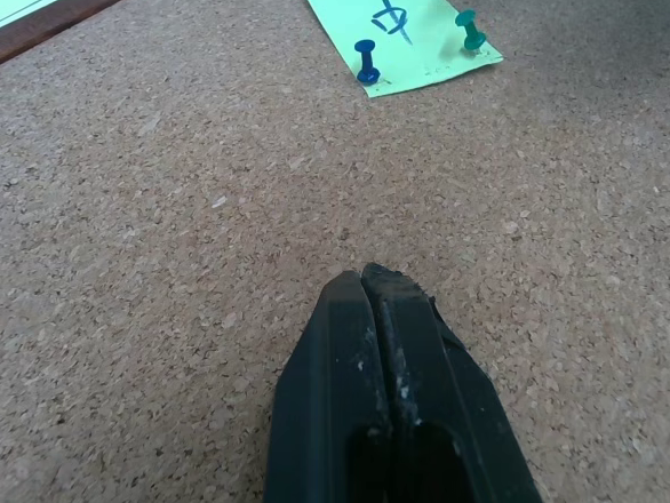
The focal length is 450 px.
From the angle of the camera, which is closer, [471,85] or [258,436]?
[258,436]

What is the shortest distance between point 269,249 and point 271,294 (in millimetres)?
13

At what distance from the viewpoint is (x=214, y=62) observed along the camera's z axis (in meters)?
0.161

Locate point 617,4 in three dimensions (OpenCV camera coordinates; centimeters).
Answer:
(12.6, -11.1, 19.8)

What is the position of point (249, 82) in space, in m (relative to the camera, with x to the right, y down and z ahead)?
(-0.030, -0.059, 0.154)

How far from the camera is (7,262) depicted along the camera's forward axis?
0.108 meters

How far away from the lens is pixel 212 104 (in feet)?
0.481

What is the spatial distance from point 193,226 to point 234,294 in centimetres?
2.4

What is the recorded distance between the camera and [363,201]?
123 millimetres

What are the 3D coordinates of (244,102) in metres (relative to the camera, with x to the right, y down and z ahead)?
(-0.030, -0.050, 0.148)

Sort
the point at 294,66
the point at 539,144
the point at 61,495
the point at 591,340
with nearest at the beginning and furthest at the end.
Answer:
1. the point at 61,495
2. the point at 591,340
3. the point at 539,144
4. the point at 294,66

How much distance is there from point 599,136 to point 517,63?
4.5 centimetres

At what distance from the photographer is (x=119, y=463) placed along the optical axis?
0.083 metres

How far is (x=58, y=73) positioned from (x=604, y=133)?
18.7 cm

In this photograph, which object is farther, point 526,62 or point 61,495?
point 526,62

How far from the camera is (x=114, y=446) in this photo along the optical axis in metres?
0.085

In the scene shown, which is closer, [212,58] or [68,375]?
[68,375]

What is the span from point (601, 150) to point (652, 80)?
0.167 feet

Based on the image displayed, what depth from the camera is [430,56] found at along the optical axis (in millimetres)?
167

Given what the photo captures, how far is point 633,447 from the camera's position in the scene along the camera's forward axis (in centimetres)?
8.8

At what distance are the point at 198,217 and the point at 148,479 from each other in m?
0.063

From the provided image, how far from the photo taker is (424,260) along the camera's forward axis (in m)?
0.112

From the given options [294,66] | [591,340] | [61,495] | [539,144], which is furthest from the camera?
[294,66]
